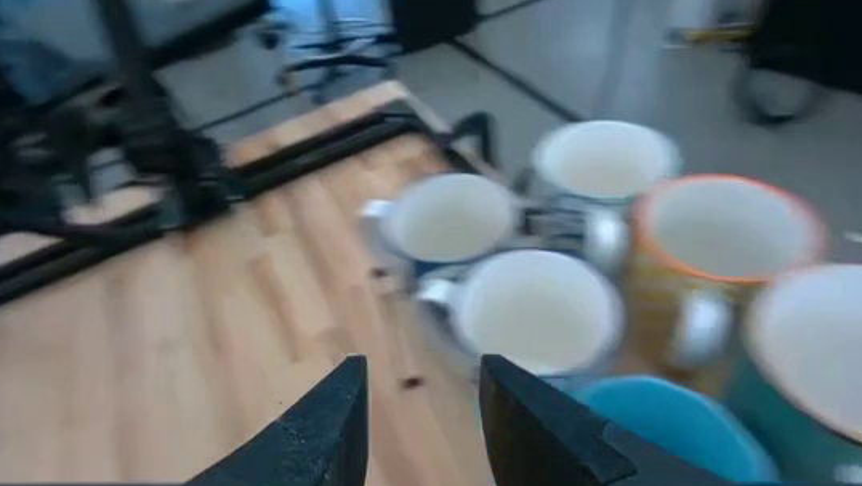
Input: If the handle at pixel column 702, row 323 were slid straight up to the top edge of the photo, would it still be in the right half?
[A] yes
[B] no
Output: [A]
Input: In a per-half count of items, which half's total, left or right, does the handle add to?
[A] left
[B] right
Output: [B]
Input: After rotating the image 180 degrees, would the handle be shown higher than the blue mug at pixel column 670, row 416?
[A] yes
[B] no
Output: [B]
